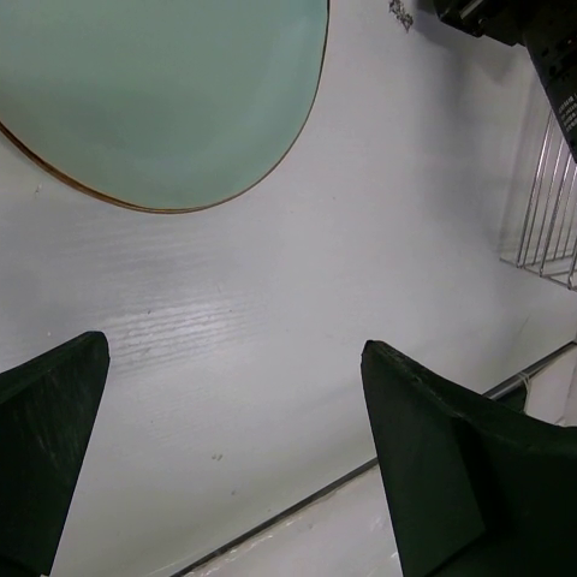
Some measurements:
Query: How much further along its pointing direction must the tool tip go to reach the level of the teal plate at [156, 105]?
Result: 14 cm
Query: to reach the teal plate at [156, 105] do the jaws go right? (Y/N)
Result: N
